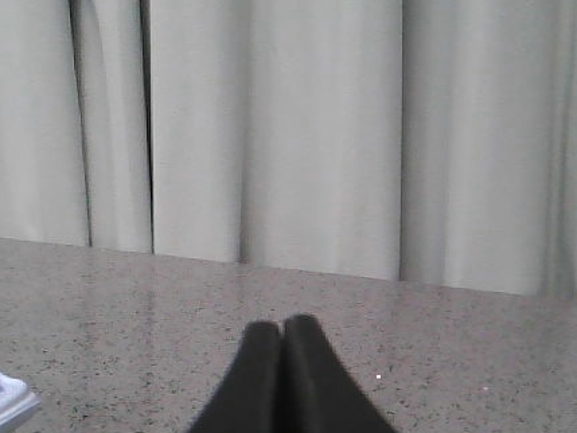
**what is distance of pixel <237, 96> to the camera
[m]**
About 0.666 m.

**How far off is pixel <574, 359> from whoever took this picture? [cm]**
About 51.0 cm.

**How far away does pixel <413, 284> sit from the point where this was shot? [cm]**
About 65.5 cm.

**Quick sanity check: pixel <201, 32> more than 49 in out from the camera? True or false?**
False.

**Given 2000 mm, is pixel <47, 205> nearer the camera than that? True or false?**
True.

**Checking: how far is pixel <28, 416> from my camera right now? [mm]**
About 280 mm.

